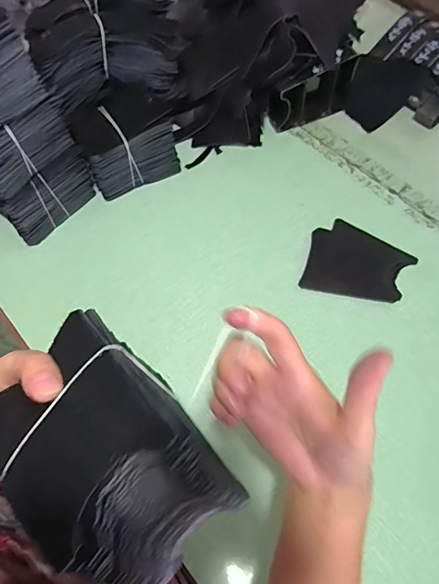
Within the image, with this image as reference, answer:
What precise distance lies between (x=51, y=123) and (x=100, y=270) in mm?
191

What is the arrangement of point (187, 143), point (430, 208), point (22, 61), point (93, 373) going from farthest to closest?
point (187, 143) > point (430, 208) > point (22, 61) > point (93, 373)

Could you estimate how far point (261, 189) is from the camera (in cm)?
64.2

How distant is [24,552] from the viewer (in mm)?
234

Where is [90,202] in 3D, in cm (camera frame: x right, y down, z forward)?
(-19.3, -13.2, 64.0)

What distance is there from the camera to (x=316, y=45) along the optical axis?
61.9 centimetres

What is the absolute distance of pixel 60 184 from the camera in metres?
0.578

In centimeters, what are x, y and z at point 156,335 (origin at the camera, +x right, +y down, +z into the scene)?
(-8.0, 5.5, 53.2)

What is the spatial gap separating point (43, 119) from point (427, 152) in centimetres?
55.3

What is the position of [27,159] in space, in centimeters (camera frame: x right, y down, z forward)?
(-23.3, -16.0, 52.0)

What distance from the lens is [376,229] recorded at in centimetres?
60.1

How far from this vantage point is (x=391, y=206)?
24.53 inches

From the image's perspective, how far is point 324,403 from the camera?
0.281 meters

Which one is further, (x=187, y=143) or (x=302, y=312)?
(x=187, y=143)

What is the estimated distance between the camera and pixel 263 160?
67.1cm

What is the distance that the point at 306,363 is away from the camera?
0.925 ft

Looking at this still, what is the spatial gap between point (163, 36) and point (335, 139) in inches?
11.65

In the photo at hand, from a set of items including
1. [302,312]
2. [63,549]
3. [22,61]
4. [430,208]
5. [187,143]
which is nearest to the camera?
[63,549]

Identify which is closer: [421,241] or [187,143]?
[421,241]

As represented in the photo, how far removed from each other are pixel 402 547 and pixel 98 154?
1.851 ft

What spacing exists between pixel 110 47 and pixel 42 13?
0.300 feet

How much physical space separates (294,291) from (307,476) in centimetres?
29.0

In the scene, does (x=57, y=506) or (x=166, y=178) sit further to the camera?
(x=166, y=178)
